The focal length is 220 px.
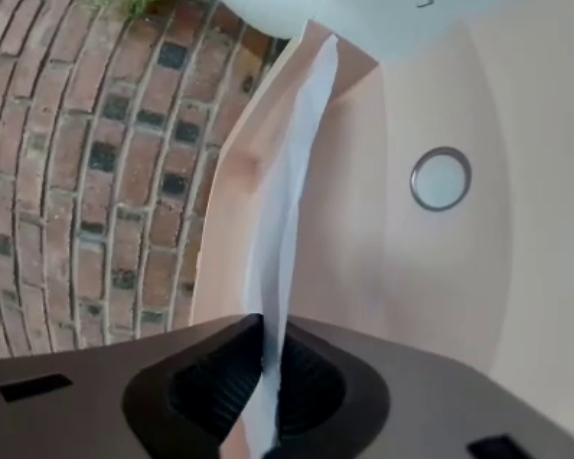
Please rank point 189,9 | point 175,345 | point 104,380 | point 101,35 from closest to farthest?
1. point 104,380
2. point 175,345
3. point 101,35
4. point 189,9

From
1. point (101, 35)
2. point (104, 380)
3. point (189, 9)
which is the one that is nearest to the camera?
point (104, 380)

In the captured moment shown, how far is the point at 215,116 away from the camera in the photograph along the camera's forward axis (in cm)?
33.2

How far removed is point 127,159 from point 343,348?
38.1 centimetres

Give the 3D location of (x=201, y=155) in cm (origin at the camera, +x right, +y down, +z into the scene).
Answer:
(-14.5, -12.5, 34.0)

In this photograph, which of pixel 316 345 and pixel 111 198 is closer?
pixel 316 345

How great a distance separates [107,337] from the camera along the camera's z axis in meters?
0.344

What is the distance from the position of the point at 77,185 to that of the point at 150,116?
17.0cm

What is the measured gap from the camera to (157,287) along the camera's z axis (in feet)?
1.206

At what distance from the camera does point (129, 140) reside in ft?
0.921

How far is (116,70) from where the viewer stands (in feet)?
0.773

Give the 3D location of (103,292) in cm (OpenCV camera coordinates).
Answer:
(-33.5, 12.5, 32.2)

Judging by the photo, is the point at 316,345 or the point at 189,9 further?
the point at 189,9

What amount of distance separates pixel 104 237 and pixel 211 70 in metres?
0.345

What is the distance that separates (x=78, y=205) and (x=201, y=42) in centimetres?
35.1

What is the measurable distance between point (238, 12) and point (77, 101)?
11.77 inches

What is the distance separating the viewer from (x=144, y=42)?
24.1cm

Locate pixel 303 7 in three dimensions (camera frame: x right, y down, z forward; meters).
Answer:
(0.035, -0.328, 0.237)

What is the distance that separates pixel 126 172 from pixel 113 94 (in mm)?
132

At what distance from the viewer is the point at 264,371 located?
103 mm

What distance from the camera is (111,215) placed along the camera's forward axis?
299 mm

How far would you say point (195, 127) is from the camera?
0.323 metres

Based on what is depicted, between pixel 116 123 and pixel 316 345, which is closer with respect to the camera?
pixel 316 345
